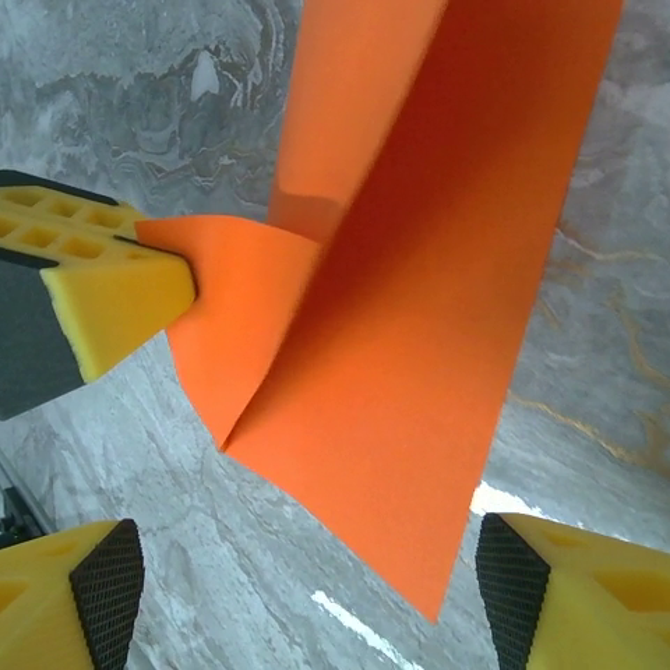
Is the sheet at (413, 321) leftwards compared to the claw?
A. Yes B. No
B
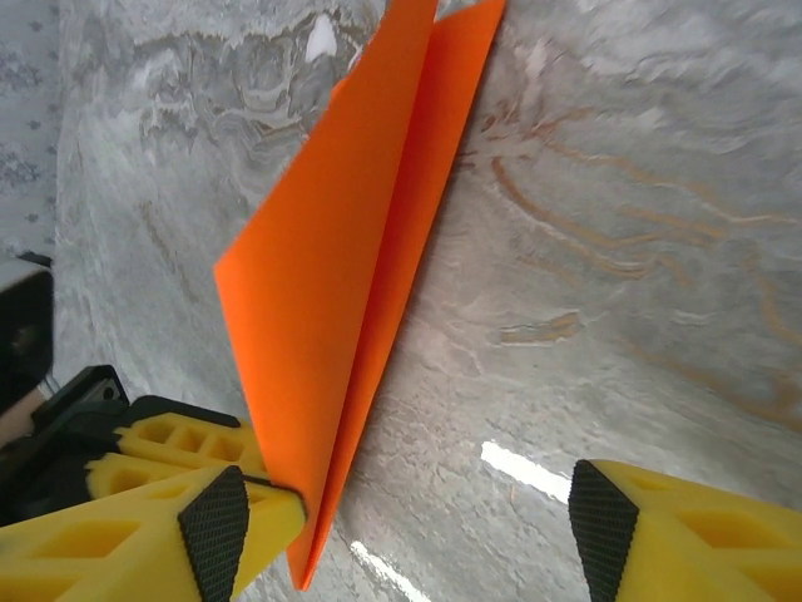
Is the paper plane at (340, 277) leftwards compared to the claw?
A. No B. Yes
B
